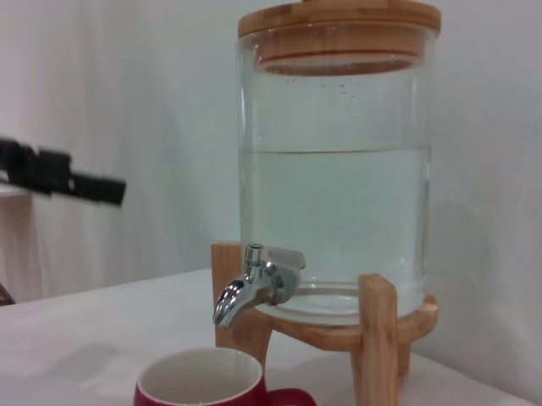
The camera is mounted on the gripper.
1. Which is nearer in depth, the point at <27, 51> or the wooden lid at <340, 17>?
wooden lid at <340, 17>
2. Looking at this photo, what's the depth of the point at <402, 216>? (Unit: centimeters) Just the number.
37
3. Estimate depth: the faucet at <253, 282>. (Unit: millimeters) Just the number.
378
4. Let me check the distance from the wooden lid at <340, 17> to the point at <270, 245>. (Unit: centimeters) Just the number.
17
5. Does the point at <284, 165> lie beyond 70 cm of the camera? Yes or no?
No.
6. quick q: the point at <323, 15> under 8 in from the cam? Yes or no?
No.
